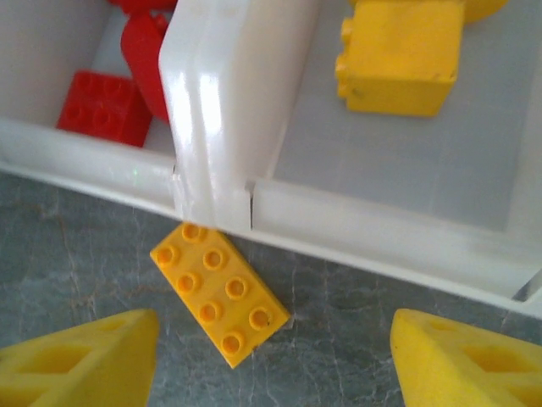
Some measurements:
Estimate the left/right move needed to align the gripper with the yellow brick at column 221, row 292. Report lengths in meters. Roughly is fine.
Maybe 0.02 meters left.
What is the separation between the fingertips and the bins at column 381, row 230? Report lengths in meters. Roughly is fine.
roughly 0.04 meters
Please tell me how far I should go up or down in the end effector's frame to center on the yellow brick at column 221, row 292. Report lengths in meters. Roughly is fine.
Move the gripper 0.03 meters down.
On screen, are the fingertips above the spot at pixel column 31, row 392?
Yes.
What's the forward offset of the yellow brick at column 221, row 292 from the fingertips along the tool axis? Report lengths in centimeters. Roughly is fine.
4 centimeters or so.
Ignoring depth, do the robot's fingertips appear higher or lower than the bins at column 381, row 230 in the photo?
The robot's fingertips are lower in the photo.
